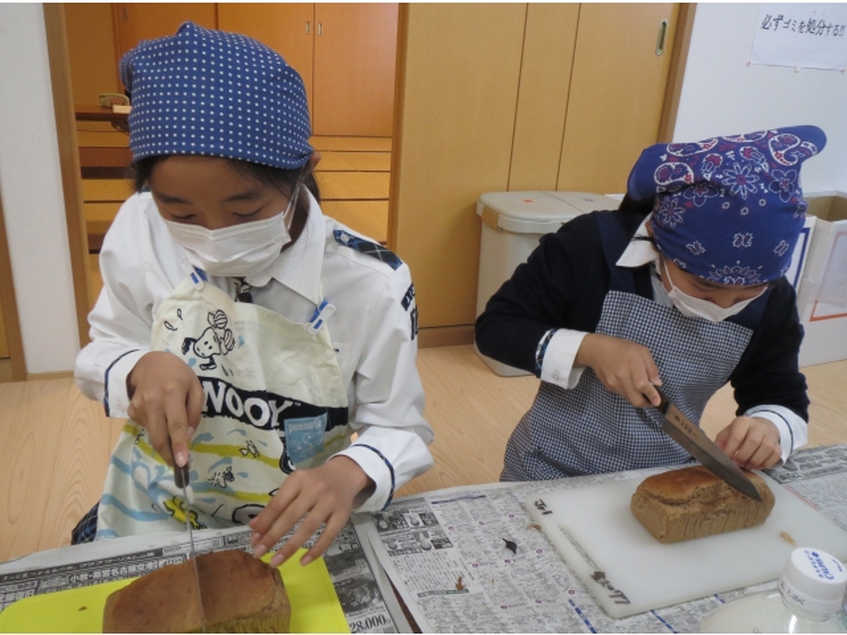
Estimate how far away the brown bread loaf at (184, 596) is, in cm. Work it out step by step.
Edges: (104, 605), (290, 605)
Actual size: about 17.6 cm
Size in the image = 290 - 104 = 186 px
Focal length: about 660 px
Depth = focal length * actual size / size in the image = 660 * 17.6 / 186 = 62.5 cm
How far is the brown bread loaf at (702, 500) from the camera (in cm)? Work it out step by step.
Edges: (632, 515), (769, 488)
Actual size: about 17.5 cm
Size in the image = sqrt((769 - 632)^2 + (515 - 488)^2) = 140 px
Depth = focal length * actual size / size in the image = 660 * 17.5 / 140 = 82.5 cm
